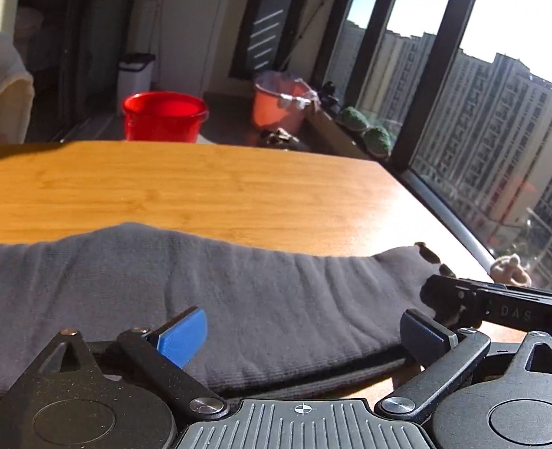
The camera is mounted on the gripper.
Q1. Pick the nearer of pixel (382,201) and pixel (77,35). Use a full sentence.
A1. Checking pixel (382,201) against pixel (77,35), the one with less depth is pixel (382,201).

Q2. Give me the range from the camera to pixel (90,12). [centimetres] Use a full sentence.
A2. Pixel (90,12) is at a depth of 117cm.

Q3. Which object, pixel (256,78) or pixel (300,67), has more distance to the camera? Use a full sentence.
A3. As for pixel (256,78) and pixel (300,67), the farther away is pixel (300,67).

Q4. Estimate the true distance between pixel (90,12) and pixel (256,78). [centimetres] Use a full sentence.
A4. The 3D distance between pixel (90,12) and pixel (256,78) comes to 122cm.

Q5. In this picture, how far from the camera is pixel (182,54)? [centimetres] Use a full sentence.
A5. Judging by eye, pixel (182,54) is 212cm from the camera.

